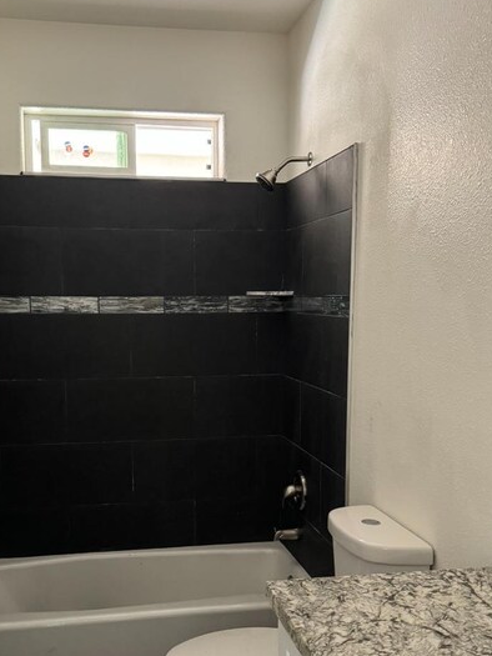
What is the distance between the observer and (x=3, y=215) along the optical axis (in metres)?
3.18

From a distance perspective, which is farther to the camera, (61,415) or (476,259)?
(61,415)

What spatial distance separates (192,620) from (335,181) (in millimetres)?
1752

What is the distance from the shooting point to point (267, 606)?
2807 mm

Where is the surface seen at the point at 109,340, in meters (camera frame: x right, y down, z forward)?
(-0.62, 0.06, 3.30)

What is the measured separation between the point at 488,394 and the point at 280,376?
5.81 feet

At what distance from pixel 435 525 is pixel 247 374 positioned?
5.14 ft

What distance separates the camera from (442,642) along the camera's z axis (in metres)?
1.30

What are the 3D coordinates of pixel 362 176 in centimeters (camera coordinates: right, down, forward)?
(39, -50, 254)

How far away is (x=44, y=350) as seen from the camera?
324cm

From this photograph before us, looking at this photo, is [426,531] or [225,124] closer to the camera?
[426,531]

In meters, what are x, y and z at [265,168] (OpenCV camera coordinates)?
(0.09, -0.73, 3.47)

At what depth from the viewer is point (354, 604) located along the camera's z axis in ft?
4.80

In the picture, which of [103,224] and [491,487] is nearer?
[491,487]

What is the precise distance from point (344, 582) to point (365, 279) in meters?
1.21

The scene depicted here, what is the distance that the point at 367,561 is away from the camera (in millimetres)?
2042

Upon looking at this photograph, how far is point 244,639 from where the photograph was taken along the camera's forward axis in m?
2.28

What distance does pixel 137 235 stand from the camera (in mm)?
3311

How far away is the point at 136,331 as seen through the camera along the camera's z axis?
131 inches

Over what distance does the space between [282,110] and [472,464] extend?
2.14m

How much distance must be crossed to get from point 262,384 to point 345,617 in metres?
2.10
